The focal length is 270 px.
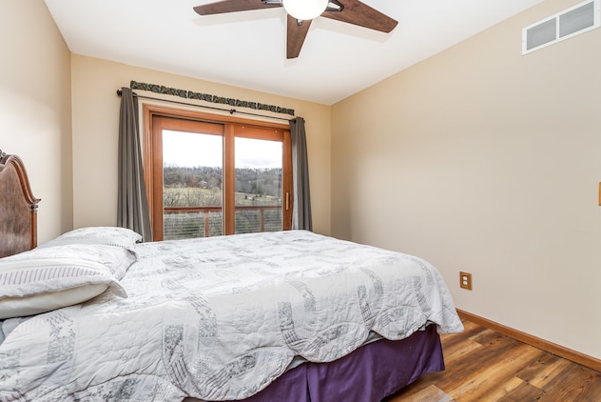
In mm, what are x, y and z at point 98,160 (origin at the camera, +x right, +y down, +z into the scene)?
(-2176, -436, 2894)

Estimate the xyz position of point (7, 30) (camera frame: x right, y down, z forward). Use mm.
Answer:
(-1652, -962, 1512)

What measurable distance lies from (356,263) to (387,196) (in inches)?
79.5

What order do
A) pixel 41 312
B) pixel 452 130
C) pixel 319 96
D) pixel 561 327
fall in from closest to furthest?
pixel 41 312, pixel 561 327, pixel 452 130, pixel 319 96

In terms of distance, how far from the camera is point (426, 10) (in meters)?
2.14

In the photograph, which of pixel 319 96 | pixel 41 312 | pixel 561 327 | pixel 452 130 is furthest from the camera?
pixel 319 96

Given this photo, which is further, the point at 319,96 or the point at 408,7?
the point at 319,96

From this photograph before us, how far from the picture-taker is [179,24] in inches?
91.5

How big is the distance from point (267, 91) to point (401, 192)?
7.55ft

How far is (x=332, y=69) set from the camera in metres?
3.16

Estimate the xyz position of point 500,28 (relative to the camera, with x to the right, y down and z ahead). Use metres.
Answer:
(1.71, -1.48, 2.30)

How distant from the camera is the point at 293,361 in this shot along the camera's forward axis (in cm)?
122

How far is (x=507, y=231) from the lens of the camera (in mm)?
2280

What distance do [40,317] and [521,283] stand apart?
299 centimetres

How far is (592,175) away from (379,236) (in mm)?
2048

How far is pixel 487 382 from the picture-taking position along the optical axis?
170cm

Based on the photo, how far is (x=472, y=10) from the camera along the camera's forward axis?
84.4 inches

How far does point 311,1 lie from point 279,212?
117 inches

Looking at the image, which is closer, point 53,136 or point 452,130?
point 53,136

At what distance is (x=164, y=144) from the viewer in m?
3.32

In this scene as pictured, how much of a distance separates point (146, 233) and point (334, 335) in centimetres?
254

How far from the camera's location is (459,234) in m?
2.63
